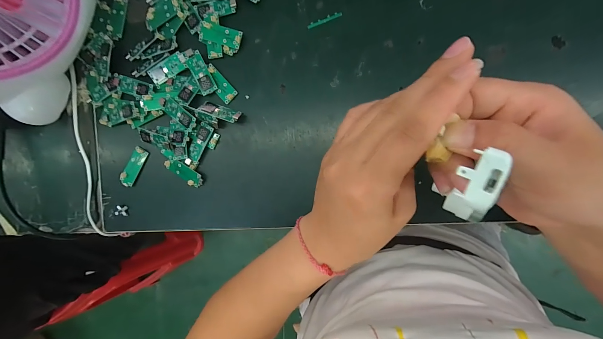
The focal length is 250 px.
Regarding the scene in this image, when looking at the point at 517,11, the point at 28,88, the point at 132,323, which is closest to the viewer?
the point at 517,11

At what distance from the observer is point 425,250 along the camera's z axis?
310 mm

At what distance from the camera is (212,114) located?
284mm

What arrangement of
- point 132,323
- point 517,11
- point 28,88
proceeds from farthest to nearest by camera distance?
point 132,323 > point 28,88 > point 517,11

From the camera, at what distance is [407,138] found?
122 millimetres

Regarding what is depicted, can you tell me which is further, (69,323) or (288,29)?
(69,323)

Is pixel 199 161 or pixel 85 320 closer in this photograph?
pixel 199 161

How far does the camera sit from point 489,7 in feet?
0.792

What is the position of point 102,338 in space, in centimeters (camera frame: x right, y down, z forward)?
(-97.5, 83.1, 125.1)

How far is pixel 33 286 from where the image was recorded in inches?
20.34

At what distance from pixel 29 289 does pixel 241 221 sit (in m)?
0.546

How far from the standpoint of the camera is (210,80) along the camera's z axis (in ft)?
0.946

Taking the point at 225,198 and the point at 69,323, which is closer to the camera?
the point at 225,198

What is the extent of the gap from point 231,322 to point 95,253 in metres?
0.616

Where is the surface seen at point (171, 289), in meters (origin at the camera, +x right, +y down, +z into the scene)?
(-0.598, 0.551, 1.173)

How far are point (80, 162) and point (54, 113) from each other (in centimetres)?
6.6

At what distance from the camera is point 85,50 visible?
0.312 m

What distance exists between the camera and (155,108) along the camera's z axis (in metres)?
0.301

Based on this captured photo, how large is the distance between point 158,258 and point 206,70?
2.951 feet

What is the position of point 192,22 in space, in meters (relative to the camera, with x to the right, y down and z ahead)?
(-0.123, -0.166, 0.288)

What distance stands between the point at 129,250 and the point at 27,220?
18.76 inches

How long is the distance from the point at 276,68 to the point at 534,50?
0.251m

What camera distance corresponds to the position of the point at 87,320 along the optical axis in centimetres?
125.5
